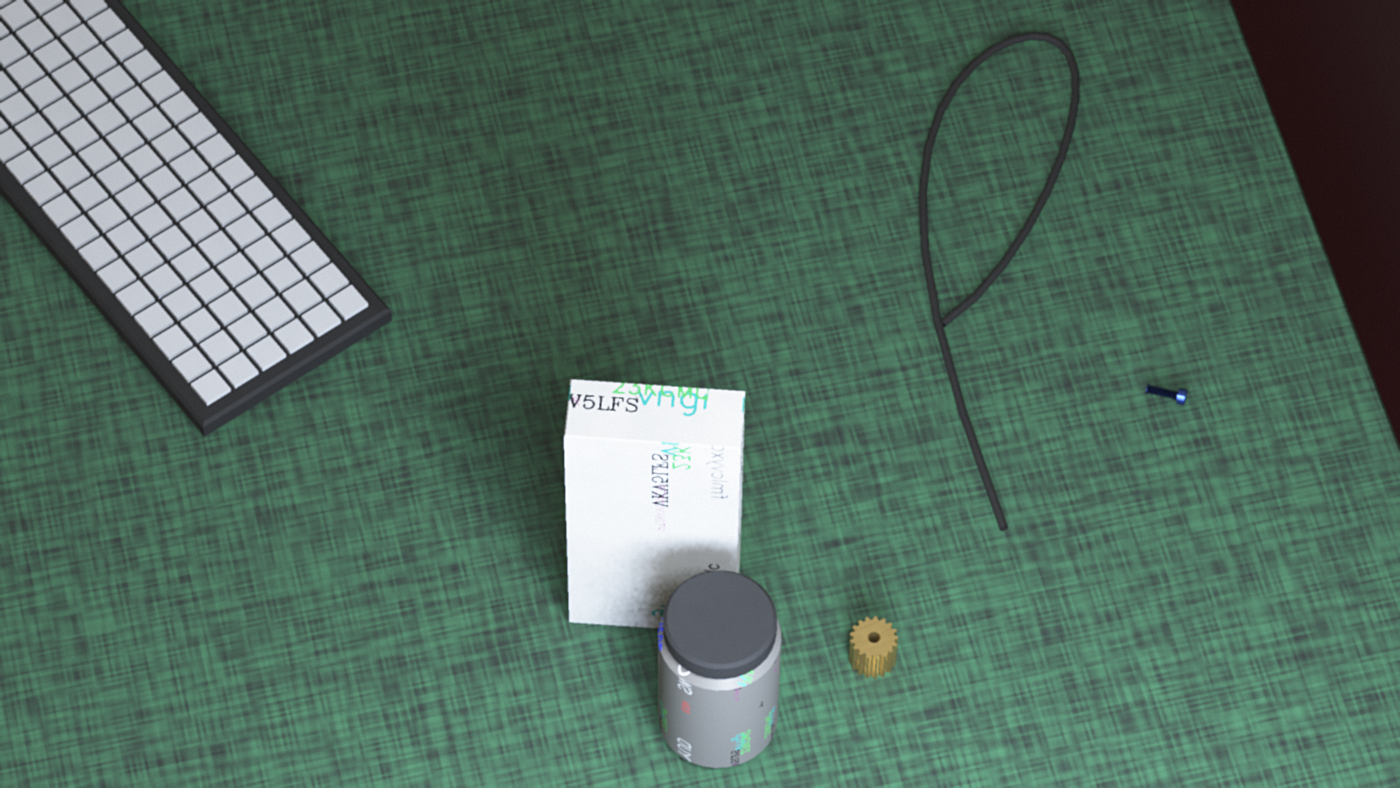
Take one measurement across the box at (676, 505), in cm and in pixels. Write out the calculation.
Actual span: about 9.3 cm
Edges: (566, 502), (741, 507)
Apparent span = sqrt((741 - 566)^2 + (507 - 502)^2) = 175 px
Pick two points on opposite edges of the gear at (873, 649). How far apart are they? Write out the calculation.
Actual span: about 3.2 cm
Edges: (873, 618), (873, 677)
Apparent span = 677 - 618 = 59 px
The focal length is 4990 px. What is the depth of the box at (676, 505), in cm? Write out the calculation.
Distance = focal length * actual span / apparent span = 4990 * 9.3 / 175 = 265.2 cm
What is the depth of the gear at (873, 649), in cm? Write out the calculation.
Distance = focal length * actual span / apparent span = 4990 * 3.2 / 59 = 270.6 cm
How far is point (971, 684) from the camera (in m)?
2.735
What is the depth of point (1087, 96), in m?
2.949
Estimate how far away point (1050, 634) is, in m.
2.752
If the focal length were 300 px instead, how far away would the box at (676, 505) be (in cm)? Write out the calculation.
Distance = focal length * actual span / apparent span = 300 * 9.3 / 175 = 15.9 cm
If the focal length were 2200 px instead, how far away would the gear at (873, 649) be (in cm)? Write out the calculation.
Distance = focal length * actual span / apparent span = 2200 * 3.2 / 59 = 119.3 cm
